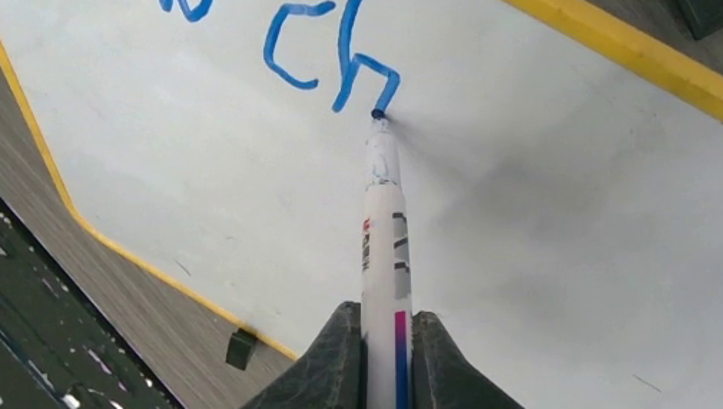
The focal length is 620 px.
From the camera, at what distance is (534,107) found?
0.141 metres

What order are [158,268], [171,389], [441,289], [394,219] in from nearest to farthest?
1. [394,219]
2. [441,289]
3. [158,268]
4. [171,389]

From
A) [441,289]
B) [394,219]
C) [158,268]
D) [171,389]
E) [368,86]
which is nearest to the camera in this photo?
[394,219]

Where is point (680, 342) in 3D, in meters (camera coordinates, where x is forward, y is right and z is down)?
(0.170, 0.092, 0.040)

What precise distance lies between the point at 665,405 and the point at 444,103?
5.08 inches

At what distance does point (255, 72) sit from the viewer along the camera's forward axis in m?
0.190

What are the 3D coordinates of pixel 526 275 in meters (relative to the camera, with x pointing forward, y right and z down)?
(0.187, 0.051, 0.022)

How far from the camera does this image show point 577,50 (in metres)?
0.125

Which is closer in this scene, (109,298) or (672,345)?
(672,345)

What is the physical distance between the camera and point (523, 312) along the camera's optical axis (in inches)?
7.96

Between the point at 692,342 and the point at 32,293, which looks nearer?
the point at 692,342

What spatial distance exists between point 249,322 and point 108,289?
0.107m

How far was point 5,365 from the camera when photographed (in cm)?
42.0

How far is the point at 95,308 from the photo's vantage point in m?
0.409

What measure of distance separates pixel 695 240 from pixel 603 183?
0.085 ft

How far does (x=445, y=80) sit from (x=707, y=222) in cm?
6.9

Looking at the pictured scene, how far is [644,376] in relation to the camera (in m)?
0.191

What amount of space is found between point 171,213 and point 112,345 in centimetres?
15.1

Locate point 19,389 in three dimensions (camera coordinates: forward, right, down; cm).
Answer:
(42.1, -22.9, 12.5)

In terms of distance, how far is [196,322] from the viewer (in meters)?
0.394

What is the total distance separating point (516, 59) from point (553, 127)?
0.019 meters

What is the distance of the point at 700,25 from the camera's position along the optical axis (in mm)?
306

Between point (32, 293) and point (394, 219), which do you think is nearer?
point (394, 219)
